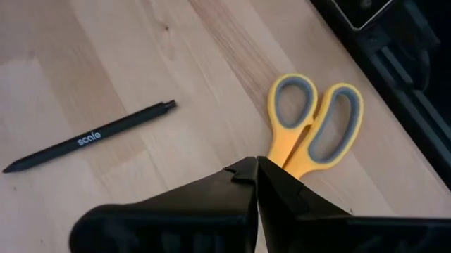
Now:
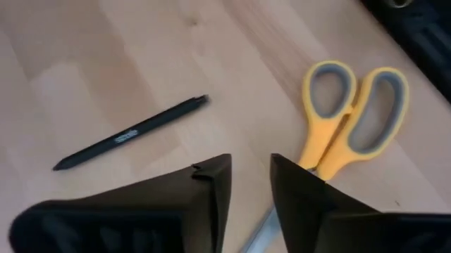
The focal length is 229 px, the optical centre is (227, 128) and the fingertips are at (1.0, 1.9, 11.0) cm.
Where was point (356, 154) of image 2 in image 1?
[315, 163]
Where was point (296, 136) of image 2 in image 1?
[261, 144]
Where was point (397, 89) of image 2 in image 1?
[353, 104]
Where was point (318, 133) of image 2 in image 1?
[281, 143]
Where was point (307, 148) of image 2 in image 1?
[271, 157]
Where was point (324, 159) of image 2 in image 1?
[286, 168]
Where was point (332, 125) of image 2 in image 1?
[295, 135]
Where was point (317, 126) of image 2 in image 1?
[280, 135]
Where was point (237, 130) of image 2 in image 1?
[205, 136]
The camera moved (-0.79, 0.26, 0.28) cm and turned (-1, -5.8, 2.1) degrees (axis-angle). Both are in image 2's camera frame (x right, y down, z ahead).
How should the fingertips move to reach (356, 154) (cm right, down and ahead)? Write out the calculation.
Match in image 1: (315, 163)
Lens distortion: small, but the parallax is too slight for a reliable depth
Depth ≈ 16.3 cm
Right of the camera = (x - centre x) · depth / focal length = (356 - 227) · 16.3 / 229 = 9.2 cm
Down from the camera = (y - centre y) · depth / focal length = (154 - 128) · 16.3 / 229 = 1.9 cm
Offset = (right, down, depth) - fingertips = (9.2, 1.9, 16.3) - (1.0, 1.9, 11.0) = (8.2, 0.0, 5.3) cm
Is that point where the fingertips would close? no
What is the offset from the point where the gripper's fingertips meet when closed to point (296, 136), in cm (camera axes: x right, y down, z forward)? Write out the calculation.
Match in image 1: (261, 144)
Lens distortion: small, but the parallax is too slight for a reliable depth
Depth ≈ 17.9 cm
Right of the camera = (x - centre x) · depth / focal length = (296 - 227) · 17.9 / 229 = 5.4 cm
Down from the camera = (y - centre y) · depth / focal length = (136 - 128) · 17.9 / 229 = 0.6 cm
Offset = (right, down, depth) - fingertips = (5.4, 0.6, 17.9) - (1.0, 1.9, 11.0) = (4.4, -1.3, 6.9) cm
Is that point where the fingertips would close? no
